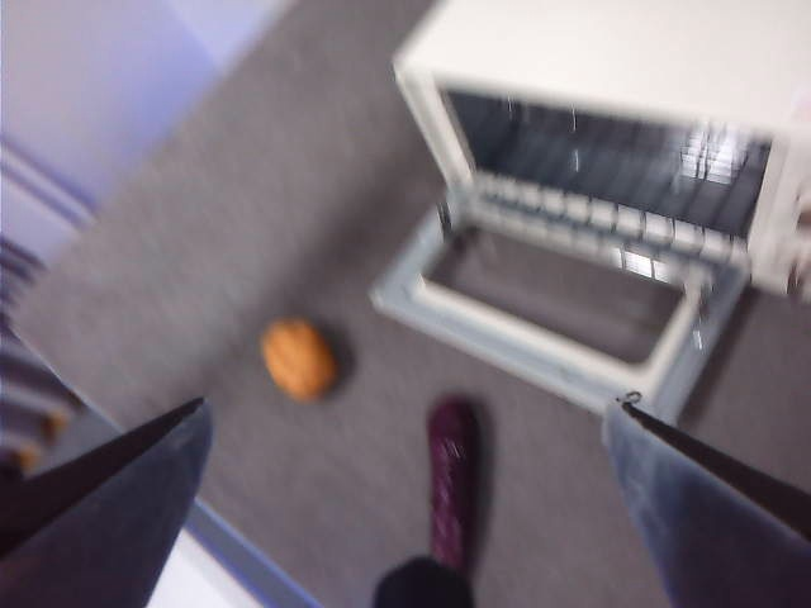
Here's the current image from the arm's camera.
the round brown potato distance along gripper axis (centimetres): 37
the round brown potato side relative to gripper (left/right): left
